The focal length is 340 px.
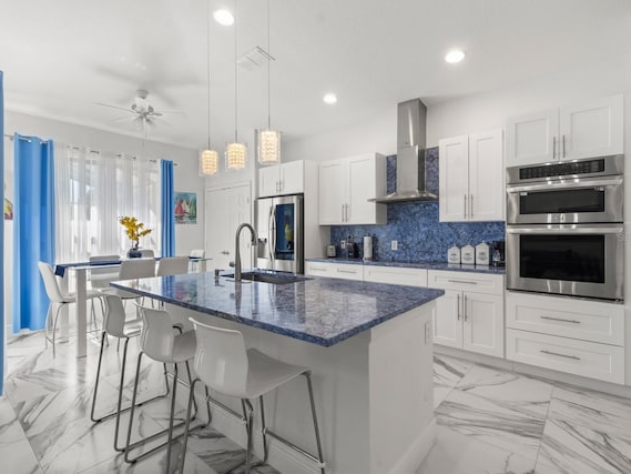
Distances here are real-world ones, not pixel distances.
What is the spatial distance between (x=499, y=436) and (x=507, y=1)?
107 inches

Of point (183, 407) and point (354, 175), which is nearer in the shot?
point (183, 407)

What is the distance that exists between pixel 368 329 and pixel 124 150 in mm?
5117

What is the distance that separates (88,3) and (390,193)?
131 inches

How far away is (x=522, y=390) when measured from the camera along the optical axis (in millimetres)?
2705

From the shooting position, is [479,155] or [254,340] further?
[479,155]

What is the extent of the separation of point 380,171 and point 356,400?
3183 millimetres

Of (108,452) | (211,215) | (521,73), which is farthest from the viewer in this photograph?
(211,215)

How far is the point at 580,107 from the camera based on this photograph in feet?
8.94

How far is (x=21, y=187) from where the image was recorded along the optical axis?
3.96 m

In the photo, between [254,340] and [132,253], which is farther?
[132,253]

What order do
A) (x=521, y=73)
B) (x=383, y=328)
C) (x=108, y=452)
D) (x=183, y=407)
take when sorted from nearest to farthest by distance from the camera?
1. (x=383, y=328)
2. (x=108, y=452)
3. (x=183, y=407)
4. (x=521, y=73)

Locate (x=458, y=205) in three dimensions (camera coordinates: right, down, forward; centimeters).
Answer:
(146, -32, 350)

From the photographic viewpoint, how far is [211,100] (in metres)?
3.78

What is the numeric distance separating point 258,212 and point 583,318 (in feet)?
12.5

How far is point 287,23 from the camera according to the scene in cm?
241

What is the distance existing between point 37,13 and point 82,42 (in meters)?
0.35

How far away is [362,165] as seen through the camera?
417 cm

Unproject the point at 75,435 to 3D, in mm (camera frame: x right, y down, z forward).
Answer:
(-1458, 1207, 2004)

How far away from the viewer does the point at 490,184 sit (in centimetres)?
328

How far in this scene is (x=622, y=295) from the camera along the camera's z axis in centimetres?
255

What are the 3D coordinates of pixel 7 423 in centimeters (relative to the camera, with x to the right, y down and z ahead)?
(-200, 121, 212)

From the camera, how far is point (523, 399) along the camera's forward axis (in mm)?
2559
